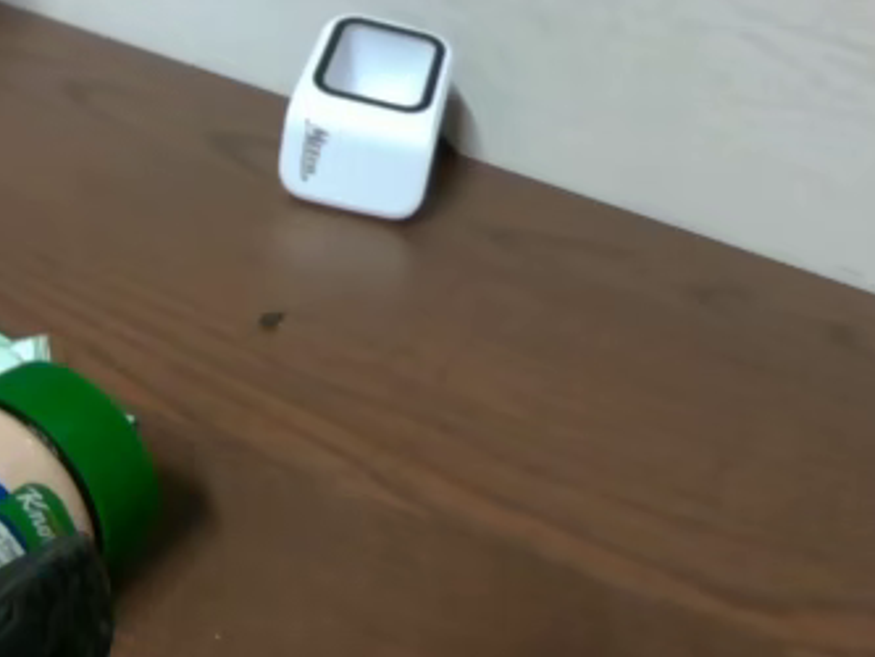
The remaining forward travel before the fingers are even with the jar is 10.9 centimeters.
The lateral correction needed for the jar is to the left.
